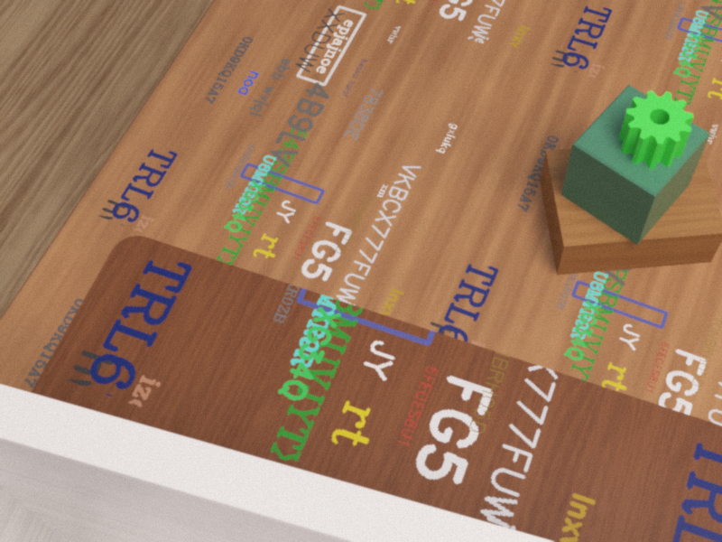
**Where along the depth axis is the gear at <655, 129>, counting from the camera, in centimeters? Number only.**
40.8

**Let me know whether the block at <624, 181> is farther from the camera than 56 cm. (Y/N)**
N

**depth from camera for the point at <458, 19>
[centimeters] Number only.**
54.8

**Work out how far the gear at <655, 129> is from the point at <703, 238>. [centimeters] Number only.**
7.0

**distance from camera to the point at <596, 519>, in centimeters? Number only.**
41.8

**Depth of the point at <678, 333> from the viewer, in centimeters? Number only.**
45.6

**How far is the point at <703, 238> from where the picture was taken, in centimeters? Number only.**
45.3

**Can you estimate how far the block at <624, 181> is from the point at <458, 19>, in centimeters? Number only.**
16.8

